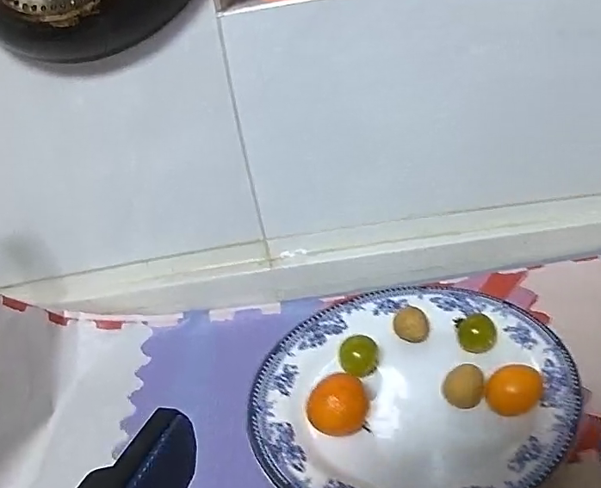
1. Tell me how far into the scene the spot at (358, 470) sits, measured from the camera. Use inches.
11.4 inches.
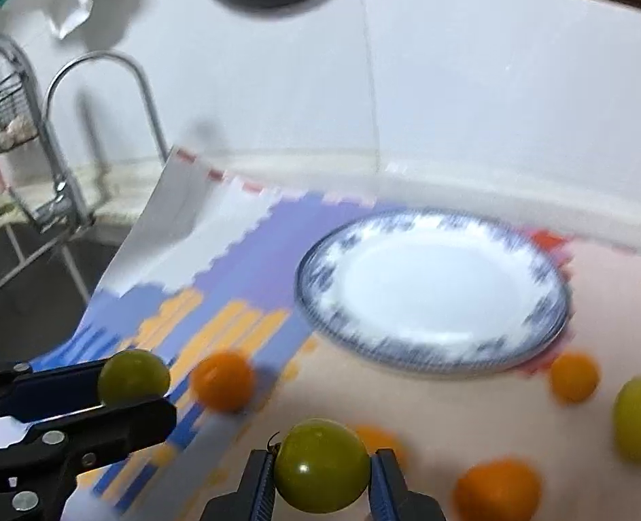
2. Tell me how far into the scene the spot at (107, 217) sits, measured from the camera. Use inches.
24.4 inches.
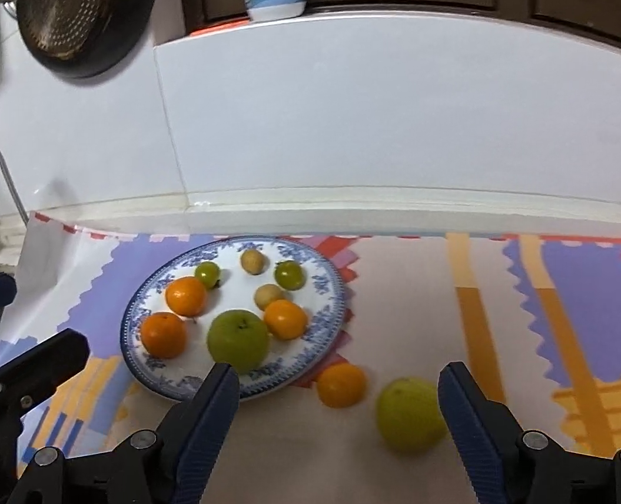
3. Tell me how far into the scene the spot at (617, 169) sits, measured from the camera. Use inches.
11.9 inches.
